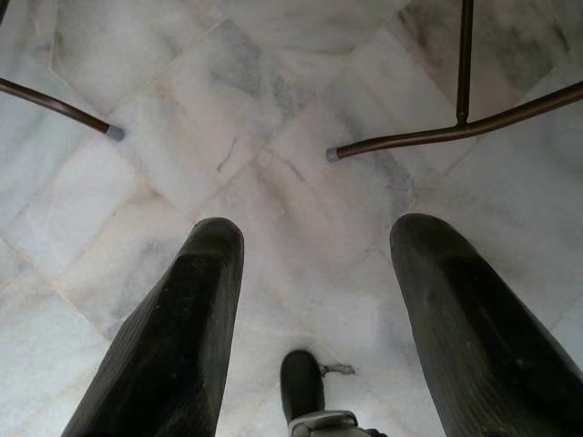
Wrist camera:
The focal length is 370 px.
Could you estimate how far point (59,418) is from the camera? Approx. 62.9 cm.
Kindly provide the distance between point (25,294) and point (288,238). Approx. 48.4 cm.
camera to point (124,278) distance pls Approx. 67.5 cm.
So how far away from us is point (191,154) in this picture? Approx. 72.5 cm.
